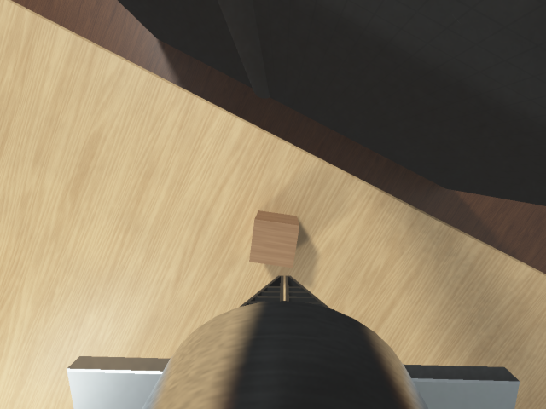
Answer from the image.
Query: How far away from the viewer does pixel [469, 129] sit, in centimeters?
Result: Roughly 43.4 centimeters.
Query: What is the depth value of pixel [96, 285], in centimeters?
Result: Close to 27.8 centimeters.
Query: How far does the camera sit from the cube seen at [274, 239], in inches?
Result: 8.8 inches, roughly.
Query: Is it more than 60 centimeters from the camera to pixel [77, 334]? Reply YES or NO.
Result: NO
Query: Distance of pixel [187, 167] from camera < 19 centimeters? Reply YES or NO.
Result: NO
